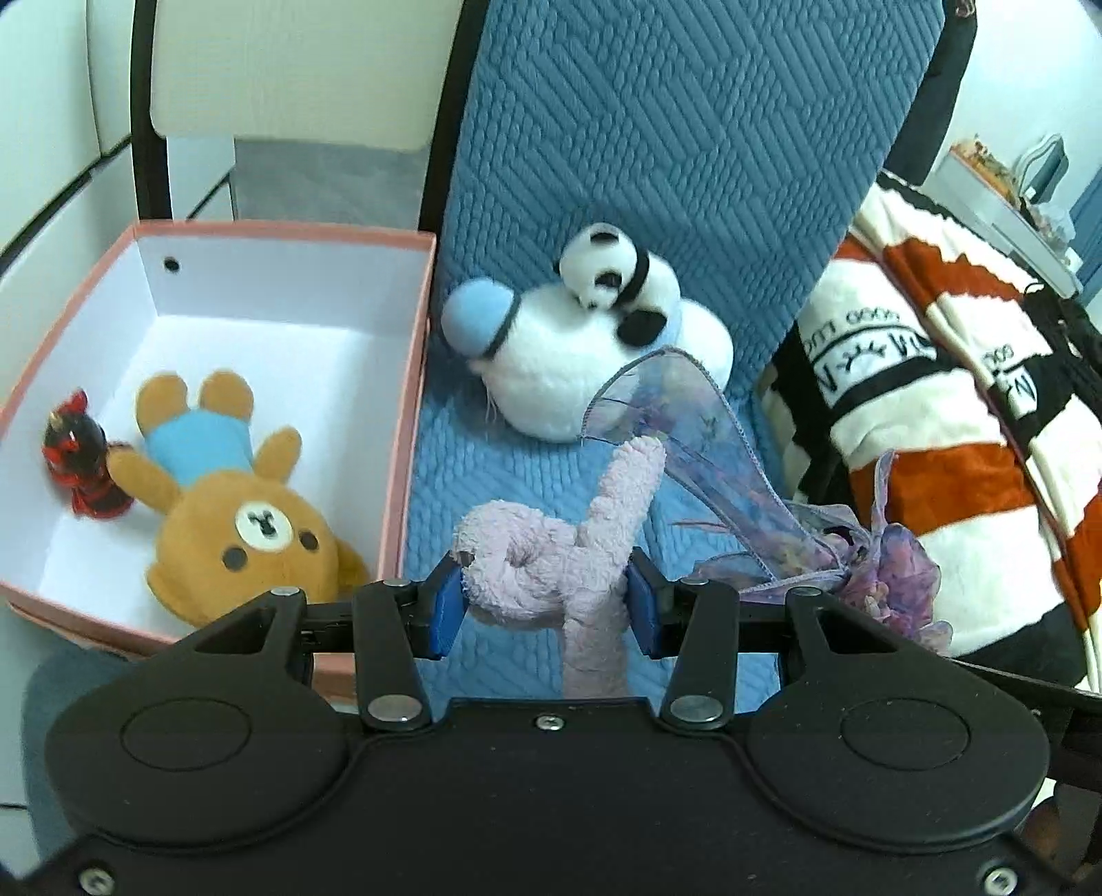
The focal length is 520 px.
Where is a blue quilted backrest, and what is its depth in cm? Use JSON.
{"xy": [689, 138], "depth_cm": 35.6}
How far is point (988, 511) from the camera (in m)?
0.328
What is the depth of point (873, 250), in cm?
52.4
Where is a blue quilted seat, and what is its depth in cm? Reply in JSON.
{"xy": [483, 449], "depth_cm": 44.8}
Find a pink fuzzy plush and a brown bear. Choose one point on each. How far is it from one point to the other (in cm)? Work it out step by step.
Pink fuzzy plush: at (545, 559), depth: about 13.2 cm
Brown bear: at (235, 504), depth: about 26.5 cm
Difference in the image plane: about 18.7 cm
Depth difference = 26.5 - 13.2 = 13.3 cm
Total distance = sqrt(difference in the image plane^2 + depth difference^2) = sqrt(18.7^2 + 13.3^2) = 22.9 cm
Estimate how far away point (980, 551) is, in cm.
31.1
